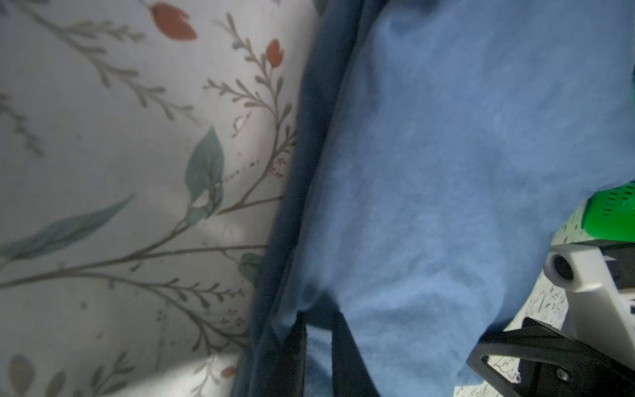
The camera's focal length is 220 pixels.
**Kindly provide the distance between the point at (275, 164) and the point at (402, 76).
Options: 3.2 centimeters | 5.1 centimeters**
5.1 centimeters

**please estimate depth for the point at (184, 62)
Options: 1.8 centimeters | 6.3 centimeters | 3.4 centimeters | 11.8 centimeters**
6.3 centimeters

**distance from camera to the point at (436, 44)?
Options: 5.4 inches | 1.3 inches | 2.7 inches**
2.7 inches

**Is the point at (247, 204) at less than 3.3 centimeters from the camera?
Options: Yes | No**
No

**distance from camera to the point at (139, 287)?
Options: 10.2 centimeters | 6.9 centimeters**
6.9 centimeters

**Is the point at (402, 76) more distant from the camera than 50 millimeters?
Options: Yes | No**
Yes

